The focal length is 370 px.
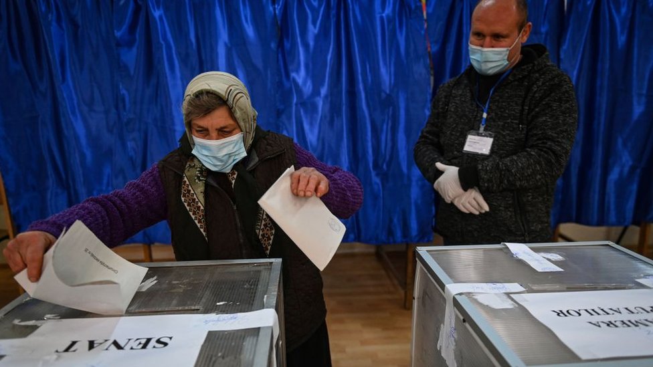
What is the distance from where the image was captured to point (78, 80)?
6.98ft

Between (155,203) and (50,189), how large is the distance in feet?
5.48

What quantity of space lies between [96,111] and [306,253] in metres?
1.95

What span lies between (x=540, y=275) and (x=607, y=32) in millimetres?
2048

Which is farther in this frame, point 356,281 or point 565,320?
point 356,281

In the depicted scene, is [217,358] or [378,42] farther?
[378,42]

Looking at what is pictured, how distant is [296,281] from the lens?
1.04 meters

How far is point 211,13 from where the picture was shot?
2.06 meters

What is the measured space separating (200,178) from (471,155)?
2.99 ft

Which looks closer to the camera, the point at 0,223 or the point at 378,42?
the point at 378,42

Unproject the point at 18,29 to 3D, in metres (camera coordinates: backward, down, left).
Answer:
(-2.05, -0.85, 1.69)

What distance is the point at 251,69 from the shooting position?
2.15 m

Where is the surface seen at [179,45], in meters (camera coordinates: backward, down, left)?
(-2.09, -0.78, 0.82)

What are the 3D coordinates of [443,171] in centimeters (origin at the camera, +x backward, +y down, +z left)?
(-136, -4, -43)

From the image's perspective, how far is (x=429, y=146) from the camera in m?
1.50

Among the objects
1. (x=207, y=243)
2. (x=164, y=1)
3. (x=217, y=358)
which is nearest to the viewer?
(x=217, y=358)

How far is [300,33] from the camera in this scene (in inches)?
83.6

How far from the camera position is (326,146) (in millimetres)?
2266

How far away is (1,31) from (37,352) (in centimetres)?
225

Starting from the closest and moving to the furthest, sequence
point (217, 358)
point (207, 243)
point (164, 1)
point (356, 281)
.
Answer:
point (217, 358) → point (207, 243) → point (164, 1) → point (356, 281)

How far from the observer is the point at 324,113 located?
222 cm

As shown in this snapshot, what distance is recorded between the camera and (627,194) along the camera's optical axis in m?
2.32

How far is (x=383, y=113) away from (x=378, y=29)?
1.55ft
